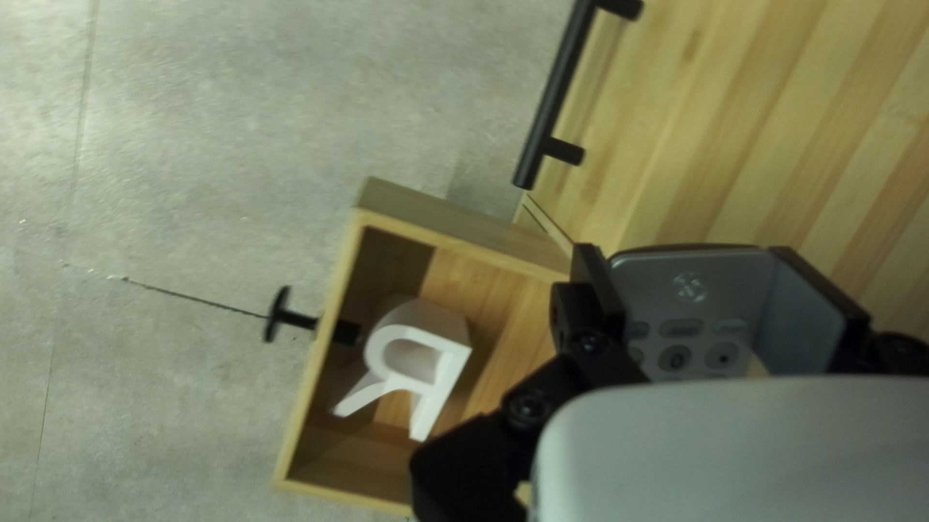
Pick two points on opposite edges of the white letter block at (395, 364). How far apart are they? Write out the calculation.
True size ≈ 5.3 cm
Endpoints: (363, 348), (450, 393)
Size in the image = sqrt((450 - 363)^2 + (393 - 348)^2) = 98 px
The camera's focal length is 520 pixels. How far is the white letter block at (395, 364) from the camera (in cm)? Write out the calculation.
Depth = focal length * true size / size in the image = 520 * 5.3 / 98 = 28.1 cm
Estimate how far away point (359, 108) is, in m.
0.346
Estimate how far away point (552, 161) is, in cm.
33.5
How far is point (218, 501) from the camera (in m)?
0.451
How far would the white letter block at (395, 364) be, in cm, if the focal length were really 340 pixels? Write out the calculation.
Depth = focal length * true size / size in the image = 340 * 5.3 / 98 = 18.4 cm
